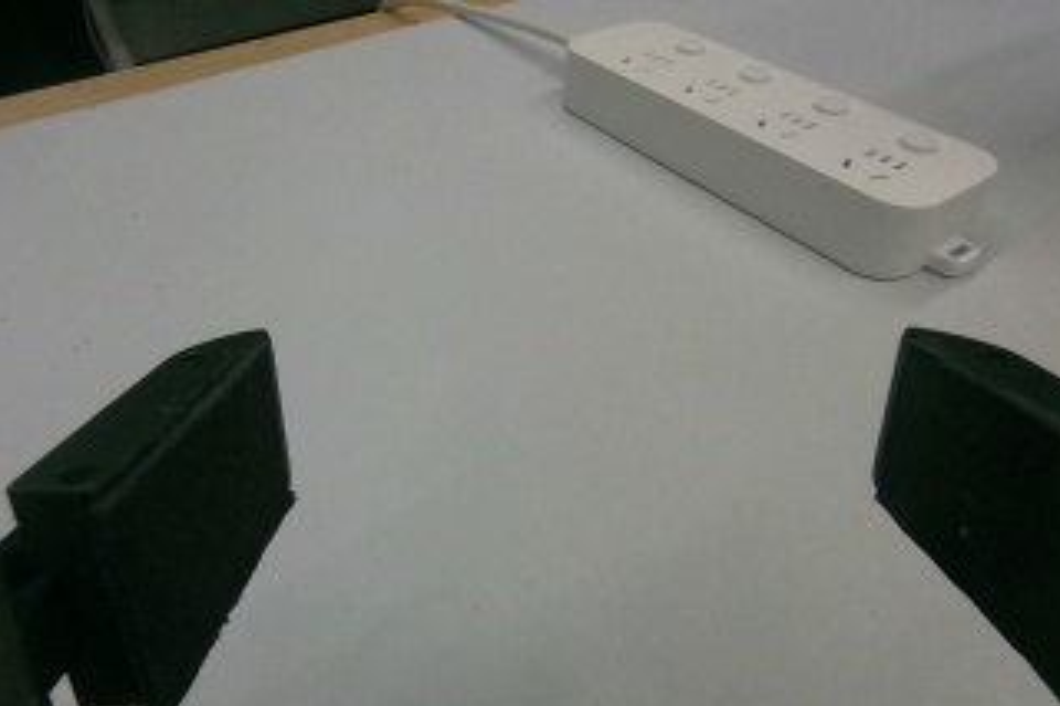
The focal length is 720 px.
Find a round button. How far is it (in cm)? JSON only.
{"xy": [915, 140], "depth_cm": 28.7}
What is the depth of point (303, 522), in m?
0.195
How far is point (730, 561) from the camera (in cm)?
18.7
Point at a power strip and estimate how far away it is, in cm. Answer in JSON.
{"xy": [839, 170], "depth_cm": 27.2}
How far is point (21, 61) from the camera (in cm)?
154.6
